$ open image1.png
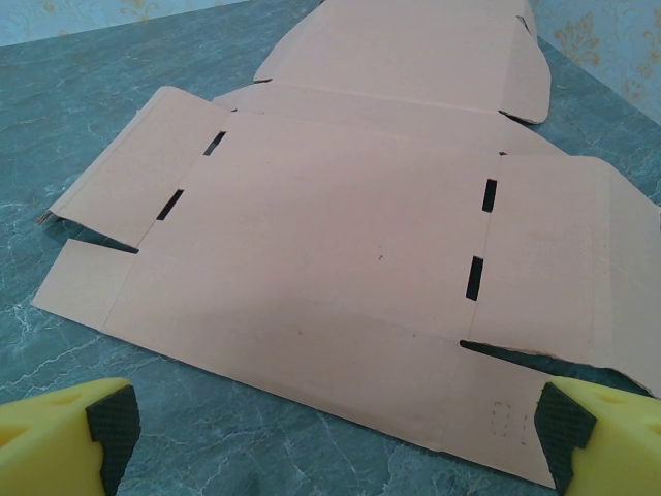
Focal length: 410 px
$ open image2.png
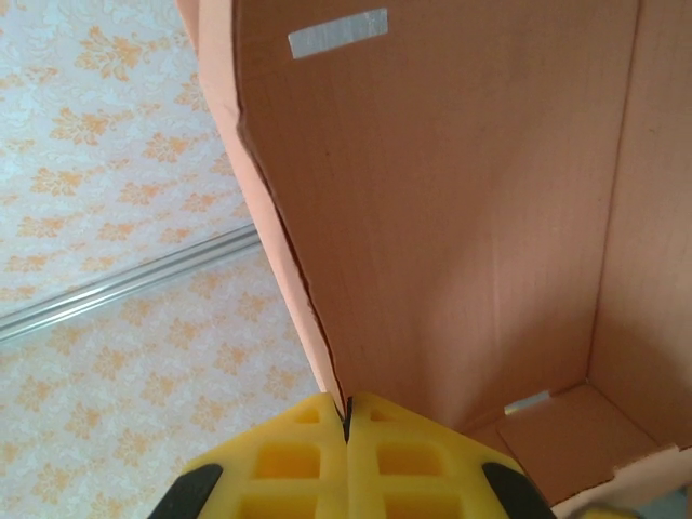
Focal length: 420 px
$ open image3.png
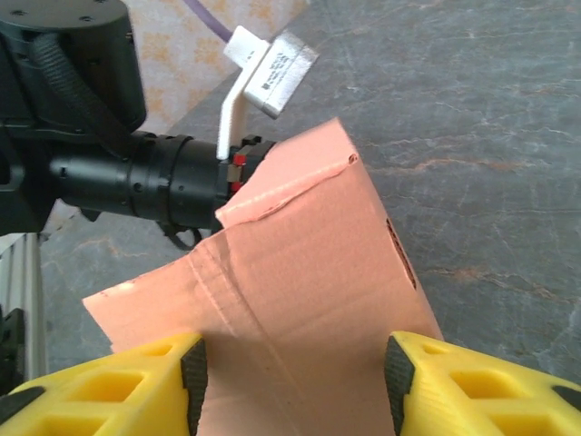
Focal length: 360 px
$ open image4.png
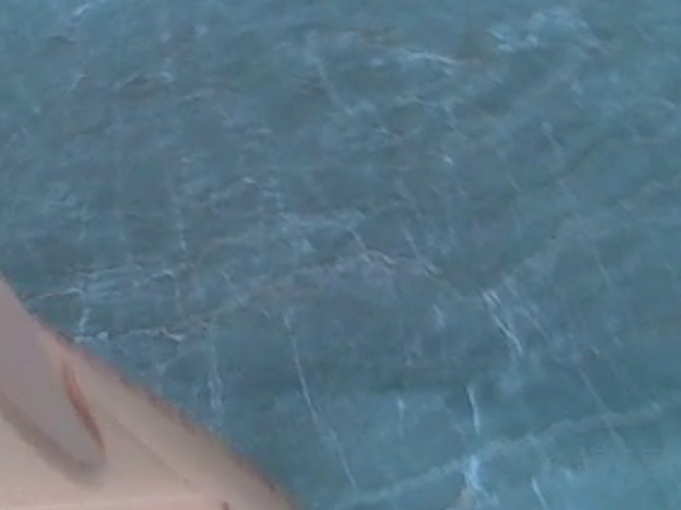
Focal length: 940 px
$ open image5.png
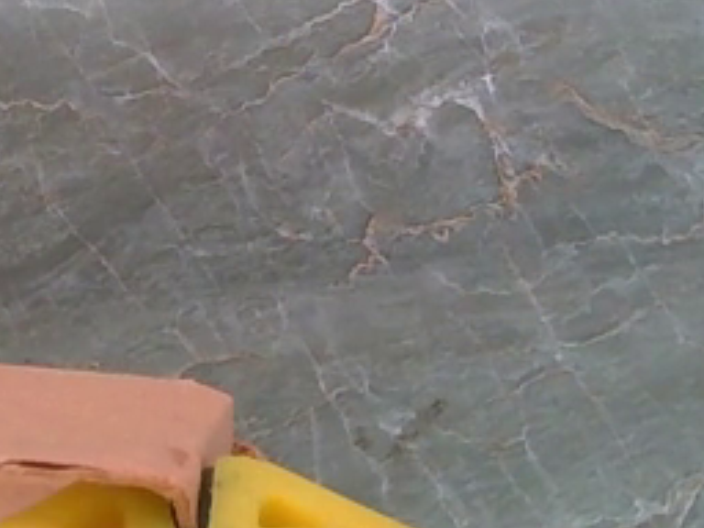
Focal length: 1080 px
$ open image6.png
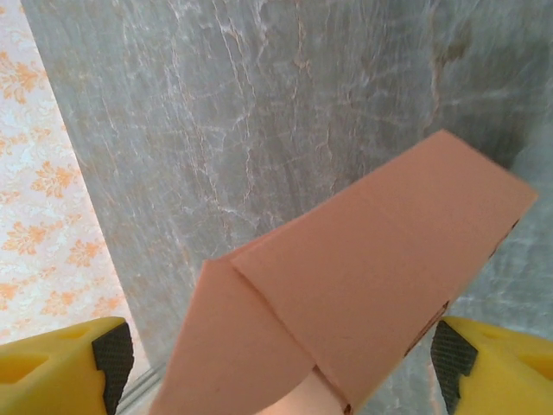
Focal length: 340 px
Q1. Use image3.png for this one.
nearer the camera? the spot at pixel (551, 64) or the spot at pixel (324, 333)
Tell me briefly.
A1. The spot at pixel (324, 333), I think.

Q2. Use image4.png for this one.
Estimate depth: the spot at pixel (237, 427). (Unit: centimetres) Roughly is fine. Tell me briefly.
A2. Close to 25 cm.

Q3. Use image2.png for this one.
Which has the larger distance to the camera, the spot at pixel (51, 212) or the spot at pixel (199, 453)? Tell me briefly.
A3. Probably the spot at pixel (199, 453).

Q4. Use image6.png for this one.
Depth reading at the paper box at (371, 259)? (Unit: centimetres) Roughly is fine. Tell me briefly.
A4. Somewhere near 9 cm.

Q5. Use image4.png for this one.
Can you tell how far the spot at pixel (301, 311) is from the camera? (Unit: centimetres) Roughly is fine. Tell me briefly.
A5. 26 cm or so.

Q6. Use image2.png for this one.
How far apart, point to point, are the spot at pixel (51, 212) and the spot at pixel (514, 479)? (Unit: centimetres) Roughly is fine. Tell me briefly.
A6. About 60 cm.

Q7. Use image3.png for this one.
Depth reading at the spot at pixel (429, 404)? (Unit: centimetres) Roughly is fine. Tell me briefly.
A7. 7 cm, roughly.

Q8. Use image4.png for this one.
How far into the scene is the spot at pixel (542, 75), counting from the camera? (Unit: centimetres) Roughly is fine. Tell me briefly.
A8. 28 cm.

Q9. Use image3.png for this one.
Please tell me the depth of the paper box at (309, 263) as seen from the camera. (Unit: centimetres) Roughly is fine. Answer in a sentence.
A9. The paper box at (309, 263) sits about 9 cm away.

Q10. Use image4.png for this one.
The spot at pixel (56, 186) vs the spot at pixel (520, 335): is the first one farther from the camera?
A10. Yes

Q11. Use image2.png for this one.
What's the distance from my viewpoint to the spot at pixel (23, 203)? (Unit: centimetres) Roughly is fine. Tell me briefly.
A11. 48 cm.

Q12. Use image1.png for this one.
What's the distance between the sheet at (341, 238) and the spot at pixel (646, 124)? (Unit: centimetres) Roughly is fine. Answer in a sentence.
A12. That's roughly 20 cm.

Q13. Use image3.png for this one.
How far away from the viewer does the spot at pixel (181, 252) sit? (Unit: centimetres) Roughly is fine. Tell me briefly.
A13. Maybe 41 cm.

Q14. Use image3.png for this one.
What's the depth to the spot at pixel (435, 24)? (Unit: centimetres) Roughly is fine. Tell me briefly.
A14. Depth: 44 cm.

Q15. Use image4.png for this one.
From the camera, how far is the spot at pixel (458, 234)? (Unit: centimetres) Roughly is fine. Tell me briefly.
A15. Close to 26 cm.

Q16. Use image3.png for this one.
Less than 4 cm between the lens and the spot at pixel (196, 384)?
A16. No

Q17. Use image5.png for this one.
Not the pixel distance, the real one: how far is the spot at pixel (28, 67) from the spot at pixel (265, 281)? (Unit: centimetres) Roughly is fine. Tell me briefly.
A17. Estimated: 8 cm.

